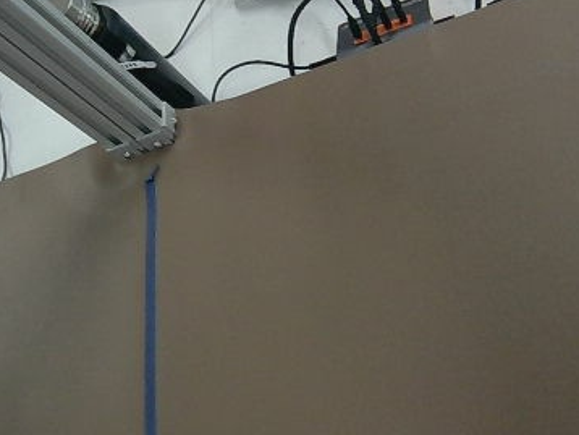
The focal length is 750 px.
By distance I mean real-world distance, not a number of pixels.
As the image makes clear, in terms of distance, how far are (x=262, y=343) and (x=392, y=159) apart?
0.541 ft

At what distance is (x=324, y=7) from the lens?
30.71 inches

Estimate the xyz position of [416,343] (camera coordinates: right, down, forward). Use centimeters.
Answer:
(8.2, 8.1, 50.3)

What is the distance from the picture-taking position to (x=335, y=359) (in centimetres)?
52.3

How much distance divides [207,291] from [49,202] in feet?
0.707

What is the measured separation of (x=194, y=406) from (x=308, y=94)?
261mm

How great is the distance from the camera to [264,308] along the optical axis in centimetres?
56.2

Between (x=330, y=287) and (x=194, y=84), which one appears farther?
(x=194, y=84)

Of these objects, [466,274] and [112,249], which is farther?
[112,249]

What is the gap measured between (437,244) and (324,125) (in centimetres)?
14.0

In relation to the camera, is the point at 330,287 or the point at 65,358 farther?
the point at 65,358

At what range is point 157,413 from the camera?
1.867 feet

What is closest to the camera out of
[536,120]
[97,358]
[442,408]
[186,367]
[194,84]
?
[442,408]

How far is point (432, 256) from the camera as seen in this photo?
521mm

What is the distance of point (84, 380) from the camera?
1.999ft

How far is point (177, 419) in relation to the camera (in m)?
0.559

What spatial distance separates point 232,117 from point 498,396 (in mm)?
313

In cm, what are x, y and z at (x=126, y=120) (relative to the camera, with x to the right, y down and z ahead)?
(-13.8, -8.2, 62.3)

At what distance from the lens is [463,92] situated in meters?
0.555

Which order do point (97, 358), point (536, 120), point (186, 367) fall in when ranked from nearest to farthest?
point (536, 120) < point (186, 367) < point (97, 358)

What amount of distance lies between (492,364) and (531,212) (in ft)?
0.334

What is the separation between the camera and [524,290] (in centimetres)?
48.6

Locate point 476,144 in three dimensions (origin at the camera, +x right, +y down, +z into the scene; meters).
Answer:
(0.131, -0.052, 0.536)
